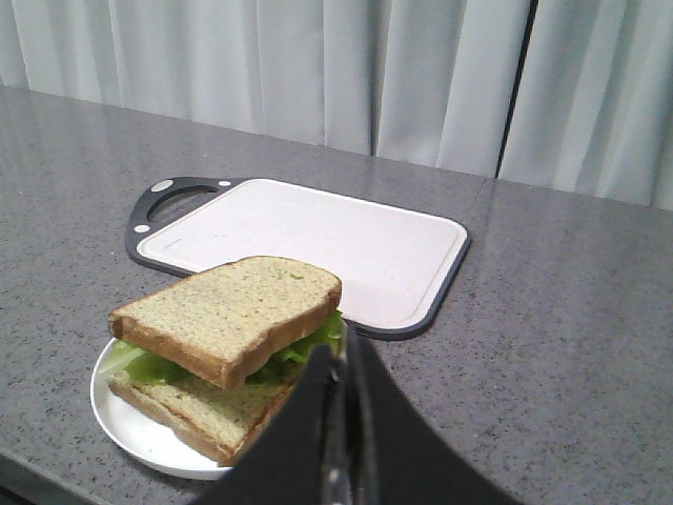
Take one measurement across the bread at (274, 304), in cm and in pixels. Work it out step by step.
Actual span ≈ 13.7 cm
Opposite edges: (161, 355), (337, 277)
Span in the image = √((337 − 161)² + (355 − 277)²) = 193 px
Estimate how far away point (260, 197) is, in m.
0.652
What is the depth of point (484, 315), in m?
0.465
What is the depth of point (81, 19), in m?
0.947
